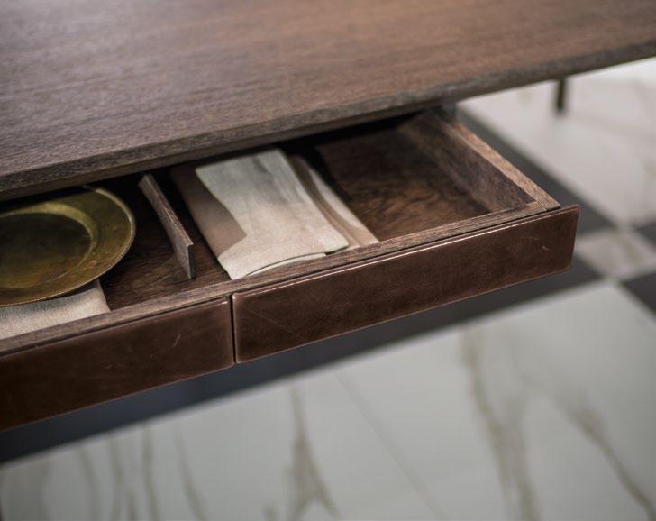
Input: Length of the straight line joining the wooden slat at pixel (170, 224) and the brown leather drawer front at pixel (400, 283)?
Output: 0.9 feet
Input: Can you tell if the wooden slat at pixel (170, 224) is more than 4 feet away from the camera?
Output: yes
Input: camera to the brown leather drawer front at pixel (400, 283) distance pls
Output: 5.4 feet
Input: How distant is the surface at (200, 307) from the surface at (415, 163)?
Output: 1.7 feet
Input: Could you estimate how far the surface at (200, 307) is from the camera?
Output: 5.1 feet
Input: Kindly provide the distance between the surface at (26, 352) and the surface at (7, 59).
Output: 1.6 feet
